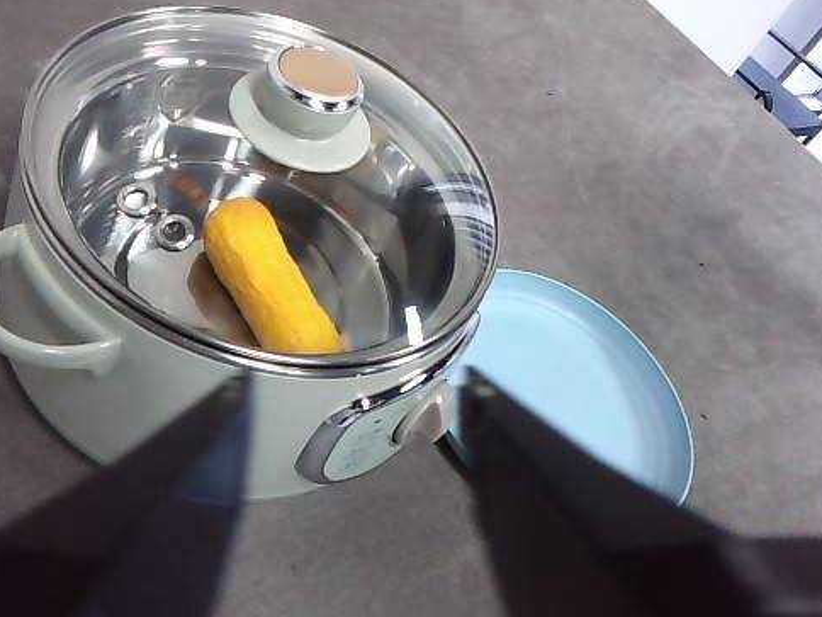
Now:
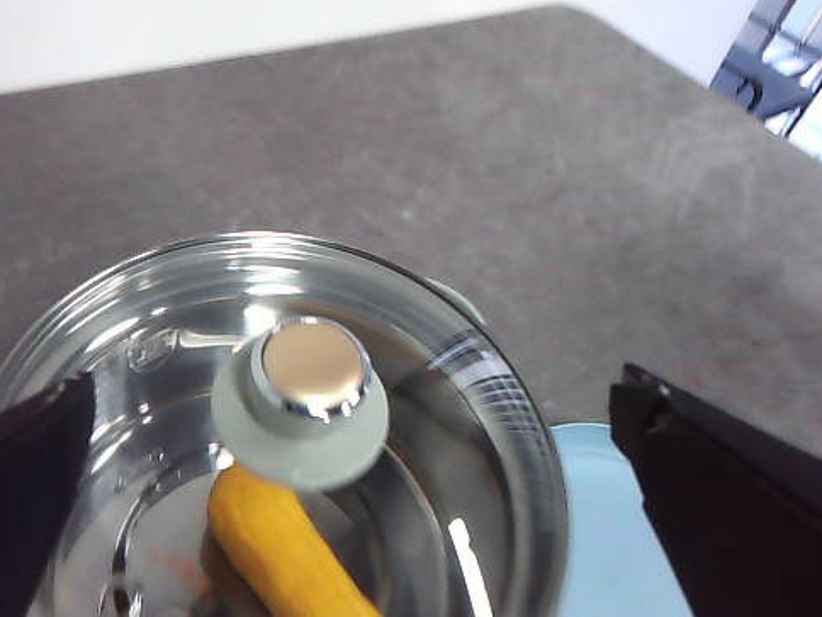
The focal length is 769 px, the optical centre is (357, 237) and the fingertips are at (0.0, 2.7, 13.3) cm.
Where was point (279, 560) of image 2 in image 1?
[257, 263]
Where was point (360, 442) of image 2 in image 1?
[341, 149]
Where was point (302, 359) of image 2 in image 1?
[310, 70]
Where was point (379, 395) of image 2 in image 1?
[363, 121]
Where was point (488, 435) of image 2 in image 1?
[447, 219]
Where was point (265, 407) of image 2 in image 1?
[276, 96]
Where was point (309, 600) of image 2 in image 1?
[277, 295]
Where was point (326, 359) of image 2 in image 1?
[329, 77]
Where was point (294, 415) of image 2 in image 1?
[298, 102]
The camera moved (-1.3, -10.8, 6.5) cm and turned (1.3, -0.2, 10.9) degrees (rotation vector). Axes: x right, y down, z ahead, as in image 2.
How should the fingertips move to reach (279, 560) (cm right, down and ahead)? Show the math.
In image 1: (257, 263)
Lens distortion: small
Corrected for the turn = (257, 263) rotated by (-1.3, 0.2, -10.9) degrees = (268, 299)
Disparity in y = 299 − 560 = -261 px
Pixels from centre = 299 − 237 = 62 px
Depth = (focal length × move down − pixels from centre × move ahead) / disparity = (769 × (-10.8) − 62 × 6.5) / (-261) = (-8305.2 − 403) / (-261) = -8708.2 / (-261) = 33.4 cm
Right of the camera = (x − centre x) × depth / focal length = (279 − 357) × 33.4 / 769 = -3.4 cm
Down from the camera = (y − centre y) × depth / focal length = (560 − 237) × 33.4 / 769 = 14.0 cm
Offset = (right, down, depth) − fingertips = (-3.4, 14.0, 33.4) − (0.0, 2.7, 13.3) = (-3.4, 11.3, 20.1) cm
Between the fingers? no
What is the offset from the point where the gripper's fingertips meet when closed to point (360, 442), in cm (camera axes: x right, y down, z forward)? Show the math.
In image 1: (341, 149)
Lens distortion: small
Corrected for the turn = (341, 149) rotated by (-1.3, 0.2, -10.9) degrees = (329, 171)
Disparity in y = 171 − 442 = -271 px
Pixels from centre = 171 − 237 = -66 px
Depth = (focal length × move down − pixels from centre × move ahead) / disparity = (769 × (-10.8) − (-66) × 6.5) / (-271) = (-8305.2 − (-429)) / (-271) = -7876.2 / (-271) = 29.1 cm
Right of the camera = (x − centre x) × depth / focal length = (360 − 357) × 29.1 / 769 = 0.1 cm
Down from the camera = (y − centre y) × depth / focal length = (442 − 237) × 29.1 / 769 = 7.8 cm
Offset = (right, down, depth) − fingertips = (0.1, 7.8, 29.1) − (0.0, 2.7, 13.3) = (0.1, 5.1, 15.8) cm
Between the fingers? no
